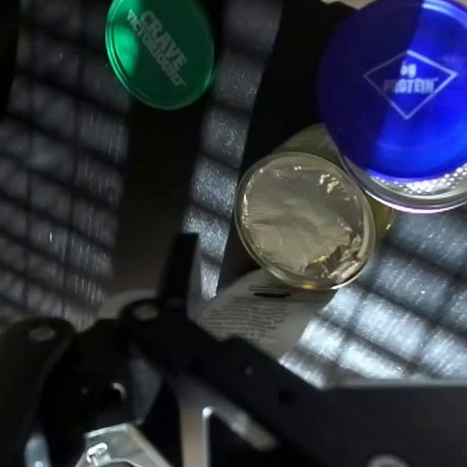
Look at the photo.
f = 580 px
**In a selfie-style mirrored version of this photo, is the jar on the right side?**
No.

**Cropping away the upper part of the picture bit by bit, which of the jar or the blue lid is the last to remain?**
The jar.

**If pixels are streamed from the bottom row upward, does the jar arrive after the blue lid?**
No.

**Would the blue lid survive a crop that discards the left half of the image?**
Yes.

